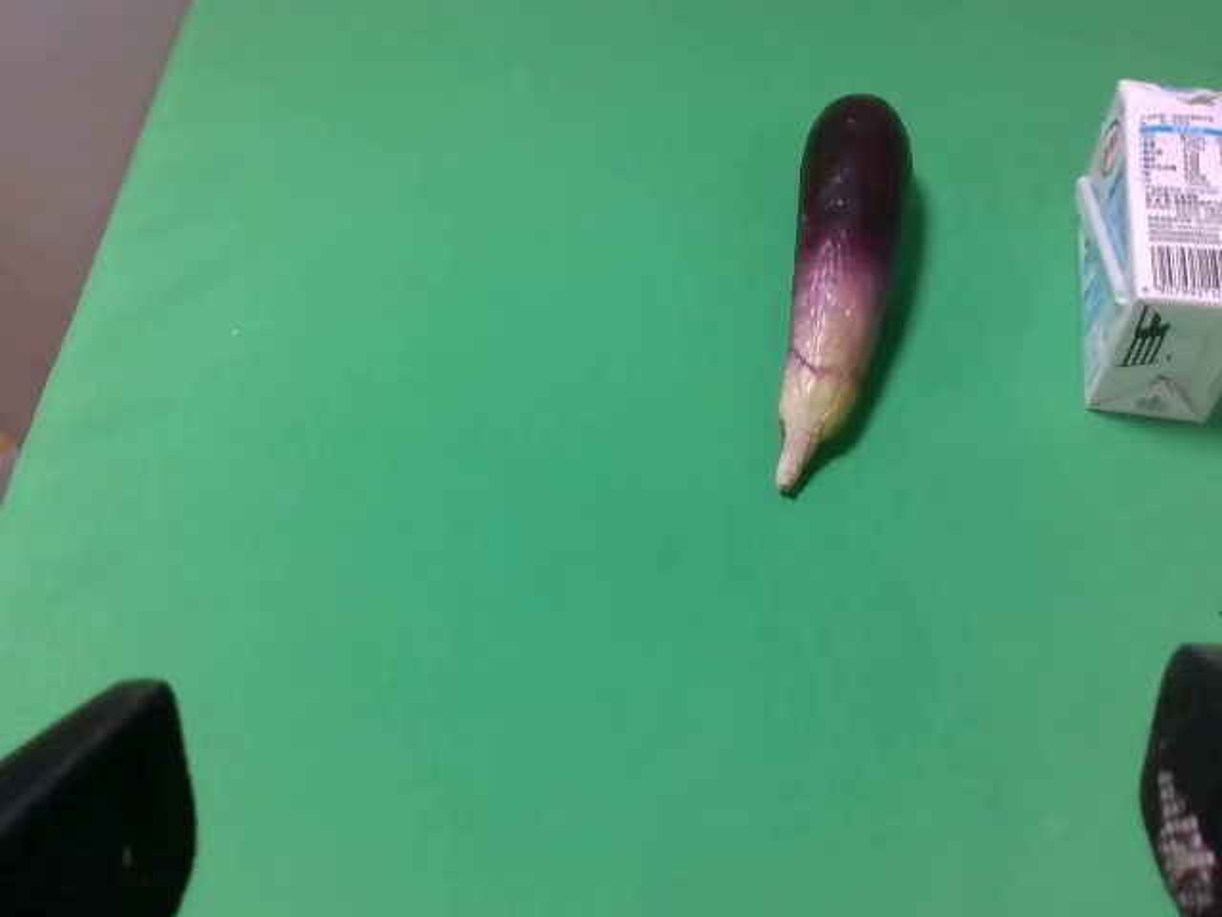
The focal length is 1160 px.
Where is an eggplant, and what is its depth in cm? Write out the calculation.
Location: (844, 268)
Opposite edges: (793, 291), (884, 300)
Apparent size = √((884 − 793)² + (300 − 291)²) = 91 px
Real size ≈ 3.2 cm
Depth = focal length × real size ÷ apparent size = 1160 × 3.2 ÷ 91 = 40.8 cm
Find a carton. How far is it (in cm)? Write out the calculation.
Location: (1152, 249)
Opposite edges: (1149, 85), (1149, 417)
Apparent size = 417 − 85 = 332 px
Real size ≈ 11.6 cm
Depth = focal length × real size ÷ apparent size = 1160 × 11.6 ÷ 332 = 40.5 cm
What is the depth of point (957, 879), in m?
0.33
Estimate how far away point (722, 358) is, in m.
0.43
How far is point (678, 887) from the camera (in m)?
0.33
